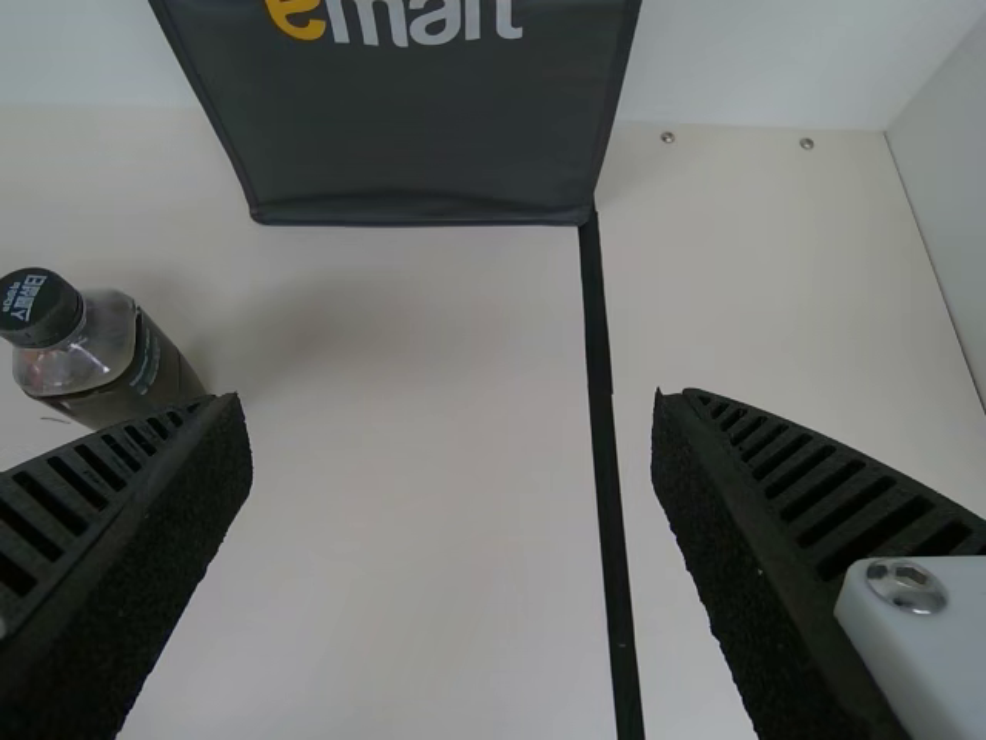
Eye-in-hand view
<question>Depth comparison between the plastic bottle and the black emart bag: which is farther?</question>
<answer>The black emart bag.</answer>
